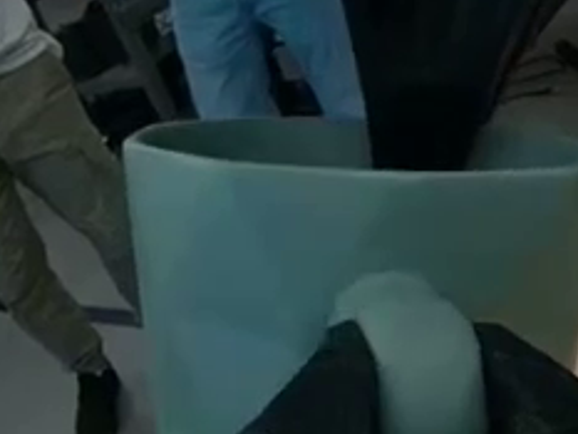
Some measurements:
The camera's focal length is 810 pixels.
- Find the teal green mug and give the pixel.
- (355,271)
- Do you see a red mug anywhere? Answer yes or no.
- no
